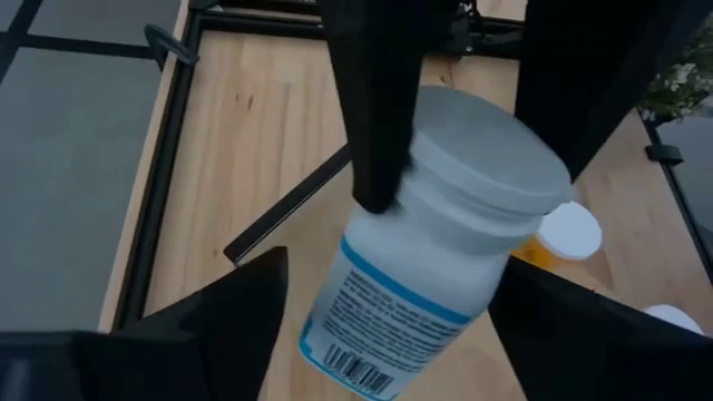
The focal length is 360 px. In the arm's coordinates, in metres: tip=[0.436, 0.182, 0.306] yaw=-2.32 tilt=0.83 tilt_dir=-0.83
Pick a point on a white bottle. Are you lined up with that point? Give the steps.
White bottle: at (409, 285)
Where the gripper would land if it went straight down: (392, 266)
Gap right in the image: about -0.002 m
Gap up in the image: about -0.014 m
Image right, in the arm's axes = (cos(yaw), sin(yaw)) = (cos(-2.32), sin(-2.32)) = (-0.681, -0.732)
Image up, in the arm's axes = (-sin(yaw), cos(yaw)) = (0.732, -0.681)
Move = gap right * image right + gap up * image up = -0.002 * (-0.681, -0.732) + (-0.014) * (0.732, -0.681) = (-0.009, 0.011) m
Target = tip + move = (0.436, 0.182) + (-0.009, 0.011) = (0.427, 0.193) m
Length of the move = sqrt((-0.009)^2 + 0.011^2) = 0.014 m
Lined up (within 0.02 m)? 0.014 < 0.02, so yes
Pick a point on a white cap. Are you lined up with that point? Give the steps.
White cap: at (568, 233)
Where the gripper would land if it went straight down: (392, 266)
Gap right in the image: about 0.138 m
Gap up in the image: about 0.059 m
Image right, in the arm's axes = (cos(yaw), sin(yaw)) = (cos(-2.32), sin(-2.32)) = (-0.681, -0.732)
Image up, in the arm's axes = (-sin(yaw), cos(yaw)) = (0.732, -0.681)
Move = gap right * image right + gap up * image up = 0.138 * (-0.681, -0.732) + 0.059 * (0.732, -0.681) = (-0.051, -0.141) m
Target = tip + move = (0.436, 0.182) + (-0.051, -0.141) = (0.385, 0.041) m
Length of the move = sqrt((-0.051)^2 + (-0.141)^2) = 0.150 m
Lined up (within 0.02 m)? 0.150 >= 0.02, so no
